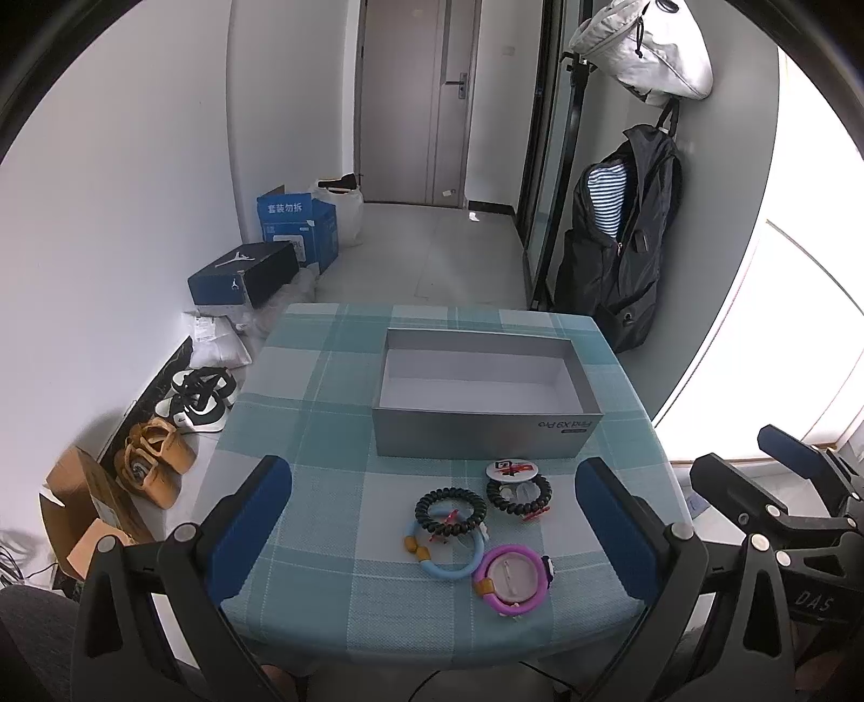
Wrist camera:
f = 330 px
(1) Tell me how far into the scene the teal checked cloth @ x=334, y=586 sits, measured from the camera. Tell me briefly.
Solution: Around 19.1 centimeters.
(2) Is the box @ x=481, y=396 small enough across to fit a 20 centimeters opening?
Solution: yep
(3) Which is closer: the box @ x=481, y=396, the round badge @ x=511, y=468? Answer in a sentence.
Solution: The nearer one is the round badge.
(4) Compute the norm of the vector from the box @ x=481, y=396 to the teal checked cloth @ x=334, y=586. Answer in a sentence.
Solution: They're about 22.3 centimeters apart.
